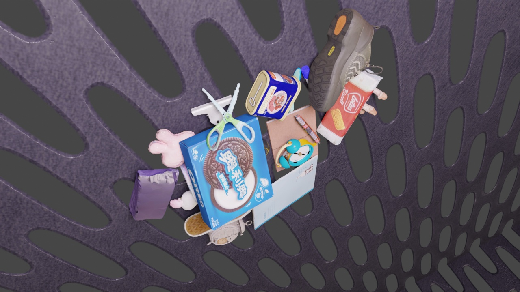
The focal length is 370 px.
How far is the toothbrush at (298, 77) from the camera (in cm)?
93.7
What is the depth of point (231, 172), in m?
0.898
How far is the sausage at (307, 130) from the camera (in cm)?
103.7
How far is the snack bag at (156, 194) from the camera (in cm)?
94.4
